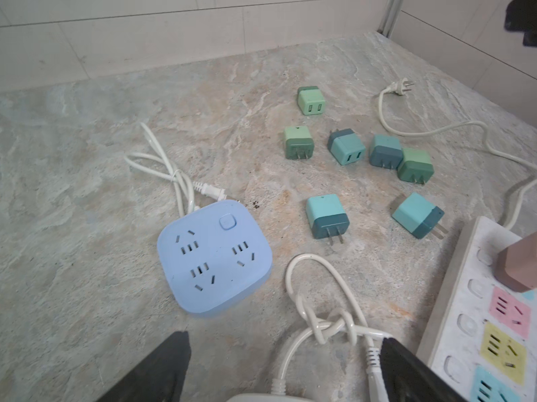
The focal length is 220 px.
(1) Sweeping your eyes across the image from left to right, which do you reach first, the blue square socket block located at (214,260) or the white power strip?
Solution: The blue square socket block
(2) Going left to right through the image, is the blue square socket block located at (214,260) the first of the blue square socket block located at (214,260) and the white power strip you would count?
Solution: Yes
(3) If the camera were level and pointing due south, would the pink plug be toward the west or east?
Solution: West
